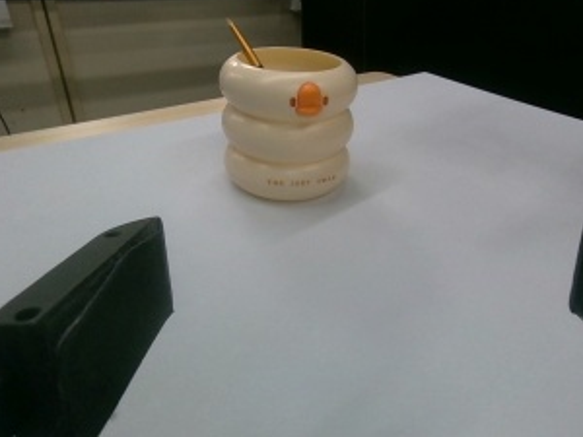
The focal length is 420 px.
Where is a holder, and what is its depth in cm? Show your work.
Pixel: (290, 123)
Edge pixels: (222, 124), (352, 124)
Span in pixels = 352 - 222 = 130 px
Physical span: about 9.7 cm
Depth = focal length * physical span / span in pixels = 420 * 9.7 / 130 = 31.3 cm
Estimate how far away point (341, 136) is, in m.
0.31
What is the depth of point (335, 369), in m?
0.20
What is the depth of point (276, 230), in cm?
29.4
